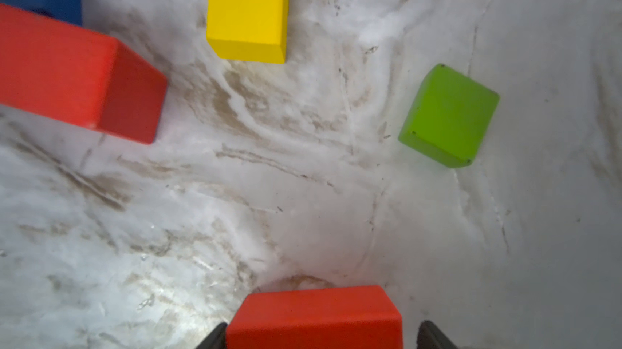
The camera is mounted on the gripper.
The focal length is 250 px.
Operator: To get to the yellow block at 247,4 in this view, which way must the green brick at 453,107 slide, left or right?
Robot: left
Operator: On the screen, to get to the yellow block at 247,4, which vertical direction does the green brick at 453,107 need to take?
Robot: up
